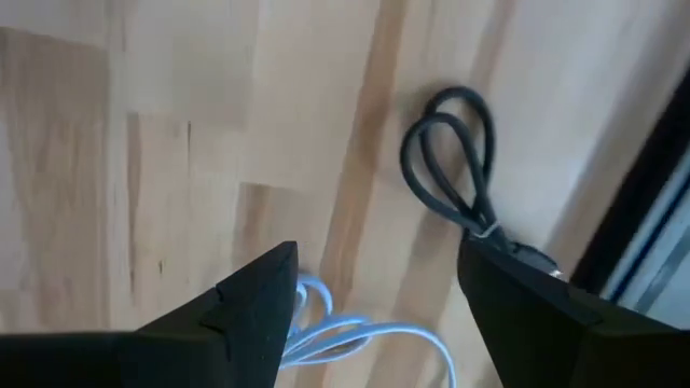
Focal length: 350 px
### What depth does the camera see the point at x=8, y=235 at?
Maybe 15.6 centimeters.

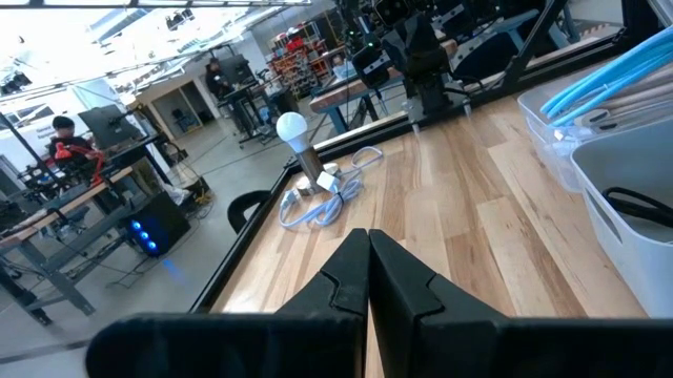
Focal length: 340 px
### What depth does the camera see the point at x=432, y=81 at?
Maybe 68.6 centimeters.

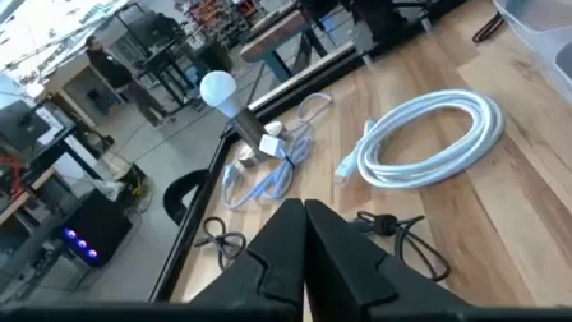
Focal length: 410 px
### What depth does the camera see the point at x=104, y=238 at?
Maybe 360.4 centimeters.

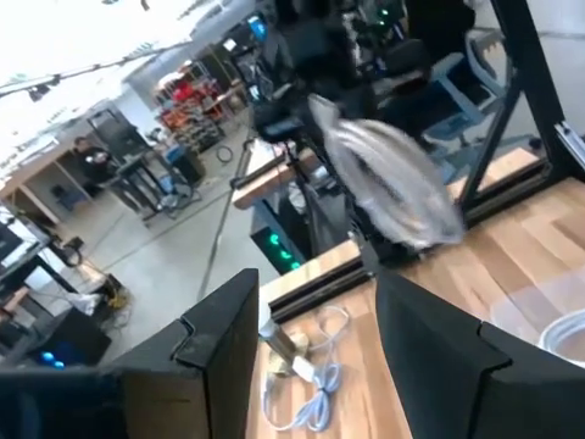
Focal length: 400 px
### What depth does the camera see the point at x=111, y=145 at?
Maybe 588.3 centimeters.

